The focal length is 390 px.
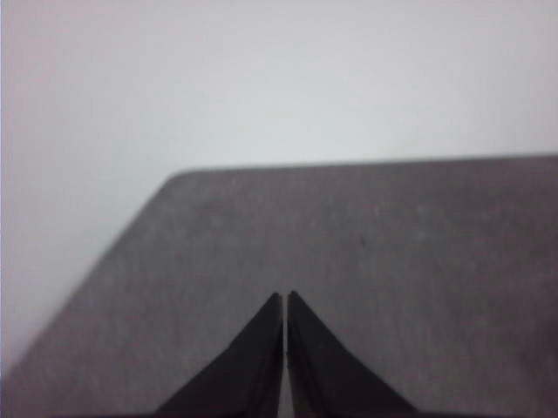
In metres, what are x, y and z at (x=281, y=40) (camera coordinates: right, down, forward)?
(-0.007, -0.279, 0.655)

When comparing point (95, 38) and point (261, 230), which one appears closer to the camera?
point (261, 230)

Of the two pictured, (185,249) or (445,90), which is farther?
(445,90)

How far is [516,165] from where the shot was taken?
0.70 meters

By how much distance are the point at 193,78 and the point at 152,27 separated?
0.326ft

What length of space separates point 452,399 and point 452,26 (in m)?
0.55

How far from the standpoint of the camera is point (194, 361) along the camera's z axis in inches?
14.25

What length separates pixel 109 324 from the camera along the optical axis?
417mm

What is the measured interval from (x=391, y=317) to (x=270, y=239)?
0.676ft

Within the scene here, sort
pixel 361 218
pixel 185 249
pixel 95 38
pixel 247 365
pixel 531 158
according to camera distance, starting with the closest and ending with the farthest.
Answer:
1. pixel 247 365
2. pixel 185 249
3. pixel 361 218
4. pixel 95 38
5. pixel 531 158

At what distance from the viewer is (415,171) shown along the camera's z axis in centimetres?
71.5

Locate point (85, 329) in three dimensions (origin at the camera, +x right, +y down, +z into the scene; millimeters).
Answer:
(-207, 125, 413)

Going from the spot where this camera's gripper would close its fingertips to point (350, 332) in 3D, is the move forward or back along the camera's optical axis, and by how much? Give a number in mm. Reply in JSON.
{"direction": "forward", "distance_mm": 255}

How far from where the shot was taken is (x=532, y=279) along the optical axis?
42.8 centimetres

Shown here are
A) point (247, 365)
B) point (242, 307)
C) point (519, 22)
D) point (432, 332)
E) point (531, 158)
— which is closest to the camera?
point (247, 365)

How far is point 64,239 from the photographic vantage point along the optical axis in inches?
29.89

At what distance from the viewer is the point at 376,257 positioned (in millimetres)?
484

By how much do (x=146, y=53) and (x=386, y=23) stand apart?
1.300 feet

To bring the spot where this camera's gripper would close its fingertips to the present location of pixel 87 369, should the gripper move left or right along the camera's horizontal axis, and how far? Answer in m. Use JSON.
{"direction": "left", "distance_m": 0.181}

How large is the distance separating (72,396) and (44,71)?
0.57m

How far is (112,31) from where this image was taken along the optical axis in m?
0.65

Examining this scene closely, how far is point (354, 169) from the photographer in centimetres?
75.0

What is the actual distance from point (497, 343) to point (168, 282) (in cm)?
34.9

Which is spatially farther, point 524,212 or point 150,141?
point 150,141

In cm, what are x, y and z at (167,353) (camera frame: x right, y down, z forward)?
(-11.0, 13.5, 37.2)

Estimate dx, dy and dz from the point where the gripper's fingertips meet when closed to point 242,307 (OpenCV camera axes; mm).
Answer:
(-46, 75, 298)

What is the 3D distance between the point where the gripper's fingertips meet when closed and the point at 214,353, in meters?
0.28
